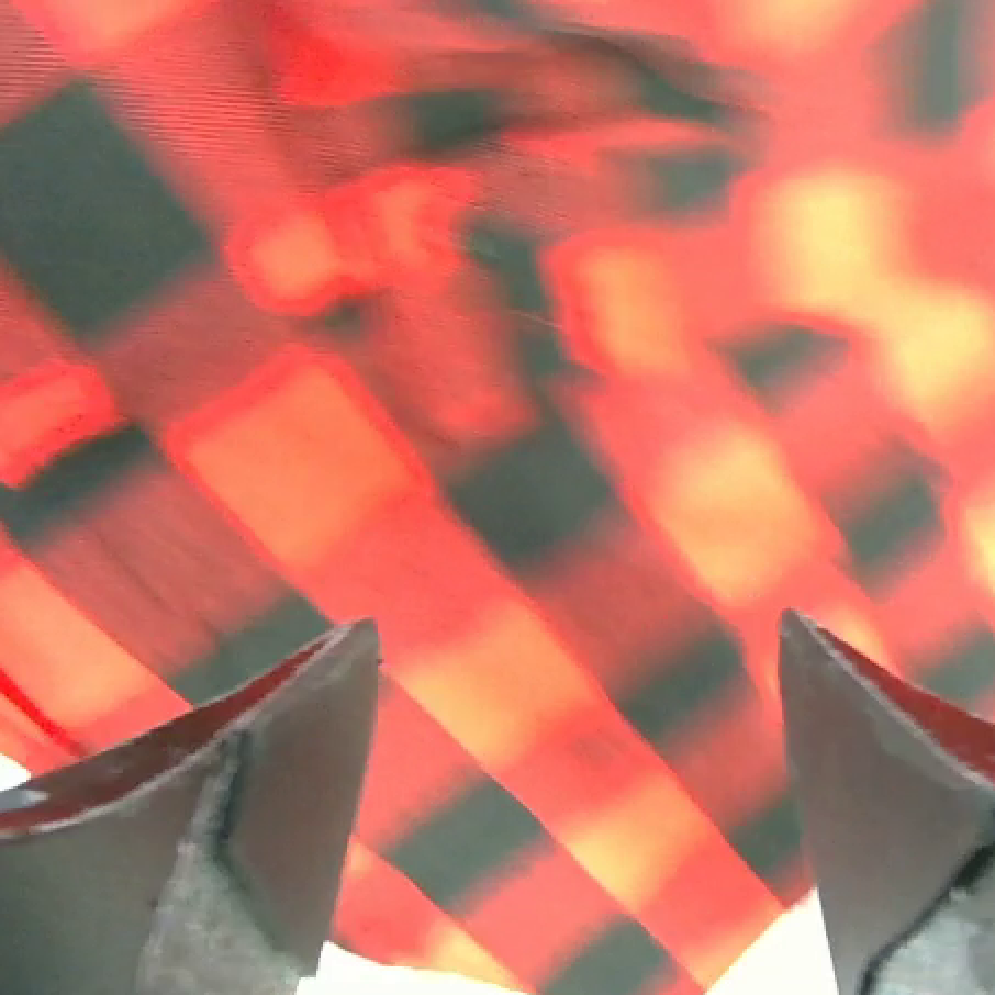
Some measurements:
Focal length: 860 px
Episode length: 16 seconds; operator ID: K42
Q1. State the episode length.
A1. 16 seconds

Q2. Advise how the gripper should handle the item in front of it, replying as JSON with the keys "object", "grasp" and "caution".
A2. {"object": "patterned fabric", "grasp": "pinch a raised fold or a loose edge between the fingertips", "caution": "lift slowly and avoid snagging or stretching the cloth"}

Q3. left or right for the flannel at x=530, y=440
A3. Confirmed: left.

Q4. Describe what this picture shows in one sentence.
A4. Two grey gripper fingers point toward a rumpled piece of red, orange and dark grey patterned fabric, with a white surface showing at its lower edges.

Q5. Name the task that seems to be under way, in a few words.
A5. Probably picking up or handling cloth

